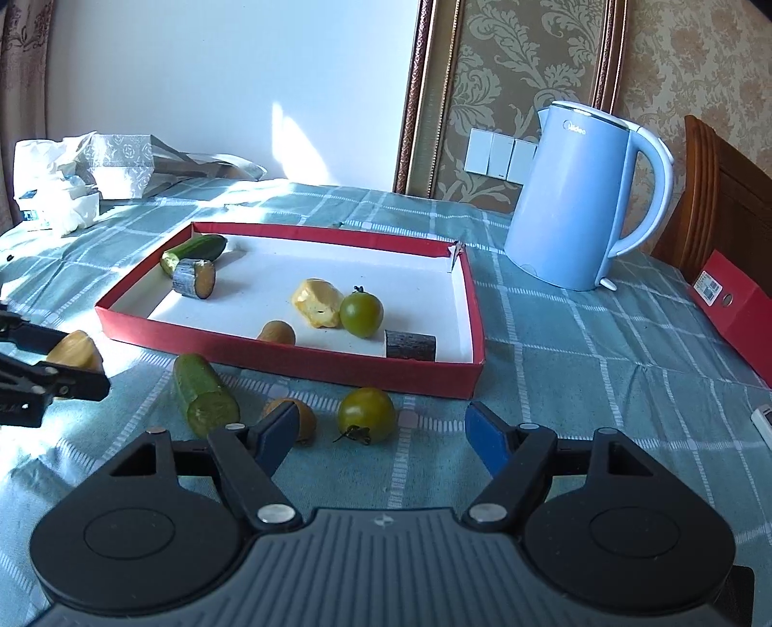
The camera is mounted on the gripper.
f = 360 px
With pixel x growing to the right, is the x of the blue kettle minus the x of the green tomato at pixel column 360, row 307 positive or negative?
positive
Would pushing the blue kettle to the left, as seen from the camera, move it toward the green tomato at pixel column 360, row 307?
yes
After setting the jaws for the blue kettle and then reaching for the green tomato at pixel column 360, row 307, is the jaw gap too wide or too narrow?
too wide
